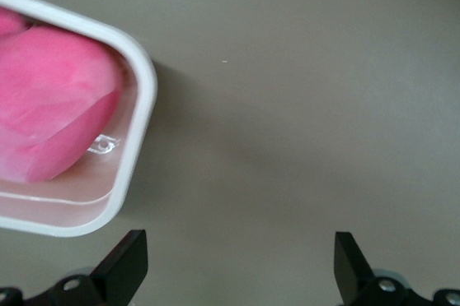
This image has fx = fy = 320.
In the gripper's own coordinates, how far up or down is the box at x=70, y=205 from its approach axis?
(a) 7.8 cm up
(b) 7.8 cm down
b
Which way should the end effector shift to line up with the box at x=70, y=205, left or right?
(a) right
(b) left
b
